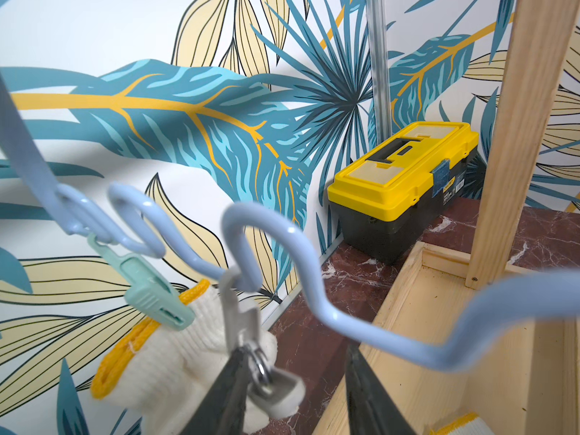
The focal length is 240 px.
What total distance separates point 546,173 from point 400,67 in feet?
1.37

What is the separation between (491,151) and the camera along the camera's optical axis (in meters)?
0.31

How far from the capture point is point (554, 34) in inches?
8.84

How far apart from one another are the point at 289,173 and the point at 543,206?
0.64 m

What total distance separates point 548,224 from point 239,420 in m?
0.71

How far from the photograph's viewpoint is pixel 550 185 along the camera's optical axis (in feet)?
1.83

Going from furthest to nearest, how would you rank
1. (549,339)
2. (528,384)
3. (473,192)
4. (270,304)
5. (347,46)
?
(473,192), (347,46), (270,304), (549,339), (528,384)

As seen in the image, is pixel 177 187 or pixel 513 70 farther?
pixel 177 187

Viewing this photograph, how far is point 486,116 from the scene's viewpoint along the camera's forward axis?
56.9cm

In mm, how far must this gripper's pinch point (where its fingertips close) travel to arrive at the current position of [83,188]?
320

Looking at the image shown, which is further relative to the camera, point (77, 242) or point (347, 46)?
point (347, 46)

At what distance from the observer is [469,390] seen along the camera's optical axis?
0.33m

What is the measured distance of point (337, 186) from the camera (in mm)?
533

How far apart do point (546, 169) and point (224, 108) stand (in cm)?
71.5

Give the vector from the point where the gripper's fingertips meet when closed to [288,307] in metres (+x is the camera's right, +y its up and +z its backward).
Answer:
(-0.006, -0.134, -0.440)

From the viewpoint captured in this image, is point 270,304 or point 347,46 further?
point 347,46

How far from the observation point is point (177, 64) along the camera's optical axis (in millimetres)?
335

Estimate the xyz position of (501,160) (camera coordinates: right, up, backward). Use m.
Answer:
(0.271, 0.069, -0.305)

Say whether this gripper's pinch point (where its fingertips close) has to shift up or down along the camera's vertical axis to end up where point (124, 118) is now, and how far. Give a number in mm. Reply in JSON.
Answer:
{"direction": "up", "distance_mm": 164}

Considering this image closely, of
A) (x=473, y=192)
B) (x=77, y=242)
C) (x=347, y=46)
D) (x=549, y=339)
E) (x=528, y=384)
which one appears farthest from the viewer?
(x=473, y=192)

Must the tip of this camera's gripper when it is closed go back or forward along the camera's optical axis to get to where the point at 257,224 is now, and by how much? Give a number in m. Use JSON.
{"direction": "back", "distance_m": 0.020}

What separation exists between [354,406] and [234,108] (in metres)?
0.41

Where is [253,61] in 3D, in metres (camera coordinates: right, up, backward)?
(-0.062, 0.249, -0.416)

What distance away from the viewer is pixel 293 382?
10.1cm

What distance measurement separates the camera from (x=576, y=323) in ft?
1.03

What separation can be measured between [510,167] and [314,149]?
353mm

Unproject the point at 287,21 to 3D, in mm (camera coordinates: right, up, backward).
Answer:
(-4, 340, -448)
